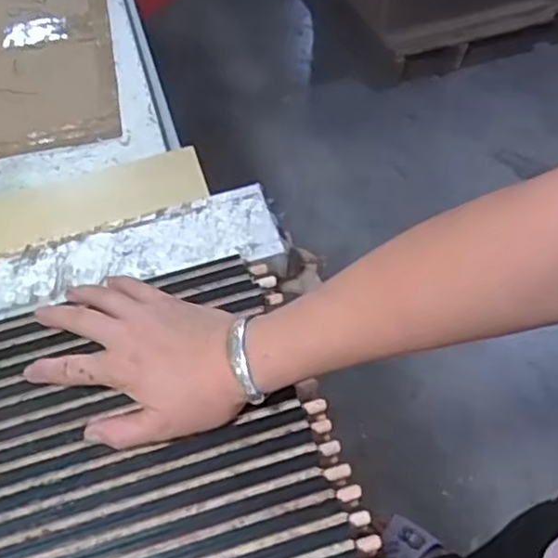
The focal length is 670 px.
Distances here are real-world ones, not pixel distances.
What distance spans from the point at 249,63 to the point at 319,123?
0.293 m

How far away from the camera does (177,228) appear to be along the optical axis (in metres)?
0.557

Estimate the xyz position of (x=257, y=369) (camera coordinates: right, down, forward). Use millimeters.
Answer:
(-14, 56, 415)

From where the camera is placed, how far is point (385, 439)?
4.486 feet

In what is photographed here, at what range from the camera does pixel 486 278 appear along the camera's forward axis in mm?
322

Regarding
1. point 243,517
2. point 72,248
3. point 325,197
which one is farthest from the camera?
point 325,197

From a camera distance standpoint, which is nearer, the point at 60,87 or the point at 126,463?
the point at 126,463

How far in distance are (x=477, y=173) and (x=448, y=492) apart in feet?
2.869

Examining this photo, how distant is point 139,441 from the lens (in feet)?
1.397

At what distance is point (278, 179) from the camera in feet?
5.730

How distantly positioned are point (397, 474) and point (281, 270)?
2.980ft

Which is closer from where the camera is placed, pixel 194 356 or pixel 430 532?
pixel 194 356

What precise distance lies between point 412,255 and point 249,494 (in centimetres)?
18.7

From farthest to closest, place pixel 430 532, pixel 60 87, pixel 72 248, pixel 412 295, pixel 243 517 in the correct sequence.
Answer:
pixel 430 532, pixel 60 87, pixel 72 248, pixel 243 517, pixel 412 295

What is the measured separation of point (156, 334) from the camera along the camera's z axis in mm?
438

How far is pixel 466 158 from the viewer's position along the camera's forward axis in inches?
72.23

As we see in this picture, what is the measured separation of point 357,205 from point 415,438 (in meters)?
0.656

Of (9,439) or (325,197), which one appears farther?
(325,197)

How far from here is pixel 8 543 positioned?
40.7 cm

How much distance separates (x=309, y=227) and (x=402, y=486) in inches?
25.35

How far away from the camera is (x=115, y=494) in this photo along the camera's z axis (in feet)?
1.391

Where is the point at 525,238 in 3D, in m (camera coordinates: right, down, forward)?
(0.110, -0.019, 0.309)

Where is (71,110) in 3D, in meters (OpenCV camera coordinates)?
(-0.232, -0.189, 0.720)
